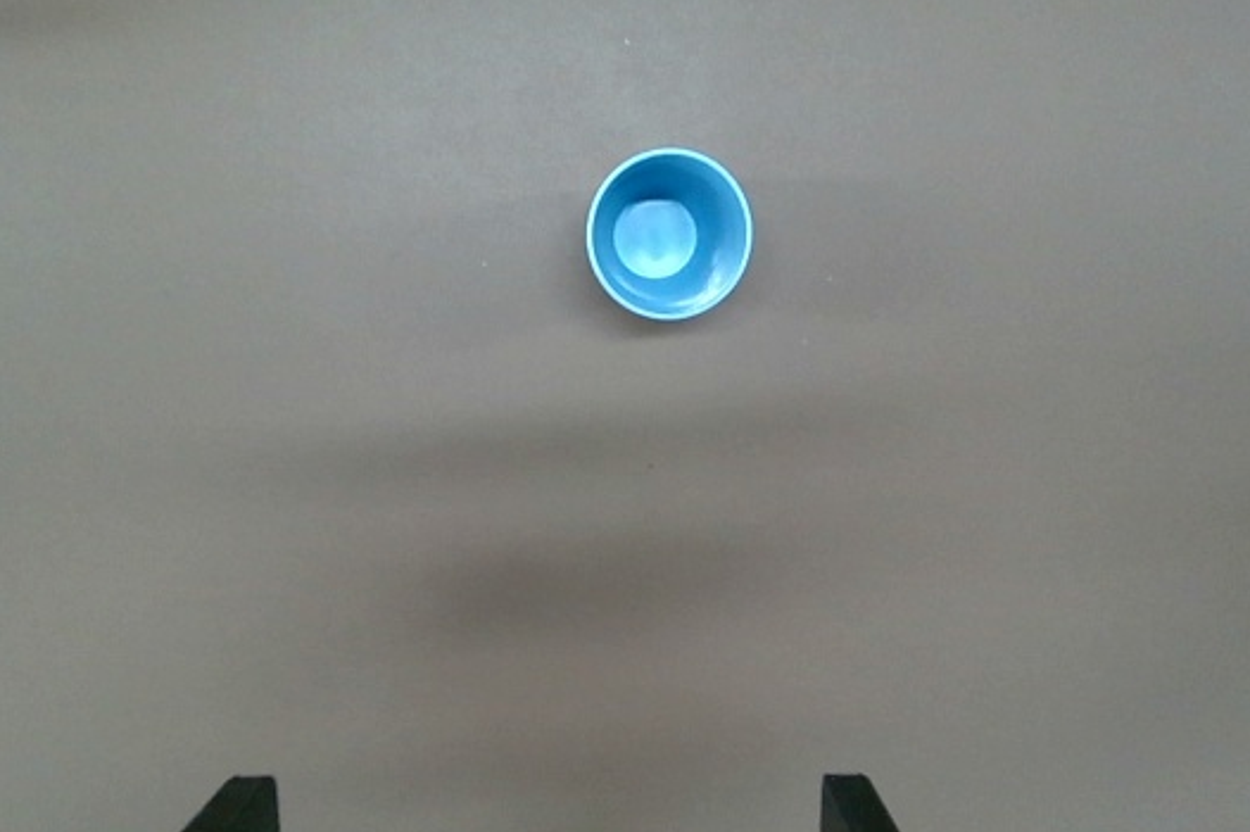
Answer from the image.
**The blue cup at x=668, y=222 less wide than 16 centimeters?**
yes

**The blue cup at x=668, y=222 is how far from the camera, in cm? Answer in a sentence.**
From where the picture was taken, the blue cup at x=668, y=222 is about 52.8 centimeters away.

